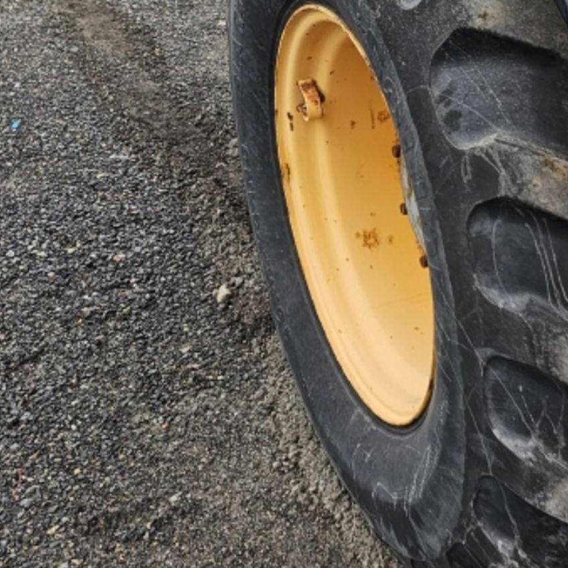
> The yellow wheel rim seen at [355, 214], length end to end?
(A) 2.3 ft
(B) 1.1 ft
(A) 2.3 ft
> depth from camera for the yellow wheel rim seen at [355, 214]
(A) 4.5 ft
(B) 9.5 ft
(B) 9.5 ft
